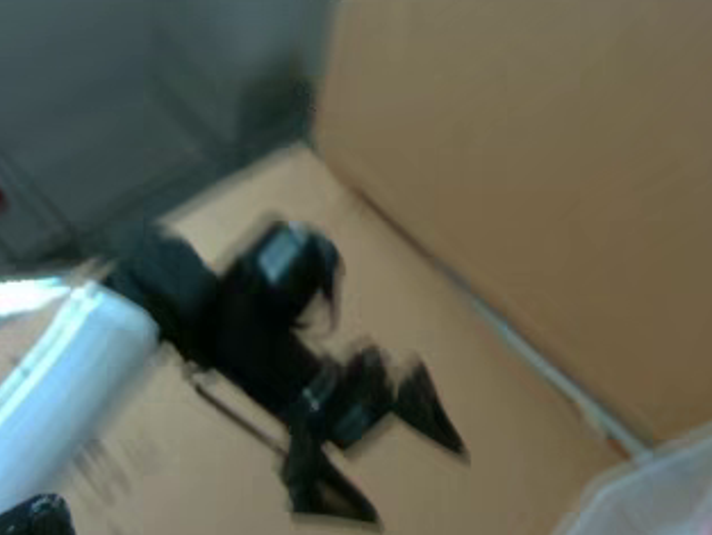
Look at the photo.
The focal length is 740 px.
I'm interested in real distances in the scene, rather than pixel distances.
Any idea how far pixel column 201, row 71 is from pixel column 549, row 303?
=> 262.6 cm
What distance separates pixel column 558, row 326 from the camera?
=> 98.8 cm
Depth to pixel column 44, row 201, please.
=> 338.0 cm
